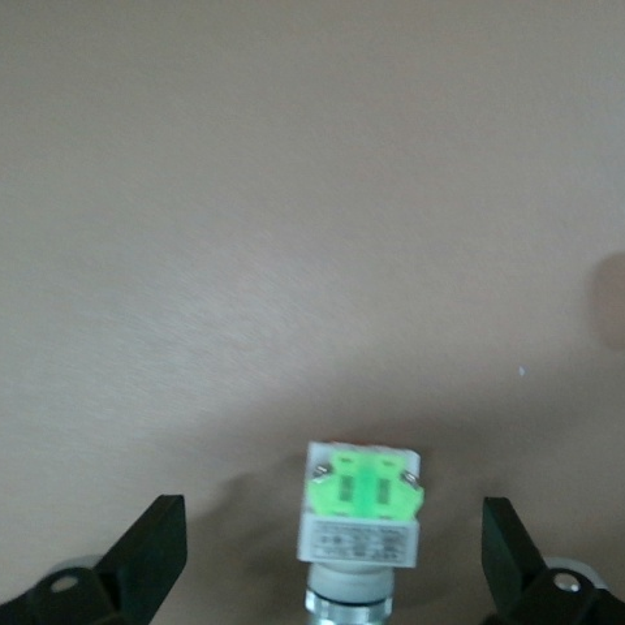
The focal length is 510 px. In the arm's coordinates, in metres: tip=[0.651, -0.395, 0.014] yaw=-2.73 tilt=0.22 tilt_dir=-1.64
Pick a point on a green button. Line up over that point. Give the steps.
Green button: pixel (361, 520)
Where the gripper would land: (335, 508)
Error right in the picture ≈ 0.008 m
Error up in the picture ≈ -0.004 m
Picture right, in the arm's axes = (cos(yaw), sin(yaw)) = (cos(-2.73), sin(-2.73)) = (-0.916, -0.400)
Picture up, in the arm's axes = (-sin(yaw), cos(yaw)) = (0.400, -0.916)
Move = error right × picture right + error up × picture up = 0.008 × (-0.916, -0.400) + (-0.004) × (0.400, -0.916) = (-0.009, 0.000) m
New position = tip + move = (0.651, -0.395) + (-0.009, 0.000) = (0.642, -0.395) m
Length of the move = √((-0.009)² + 0.000²) = 0.009 m
Lined up before moving (within 0.02 m)? 0.009 < 0.02, so yes
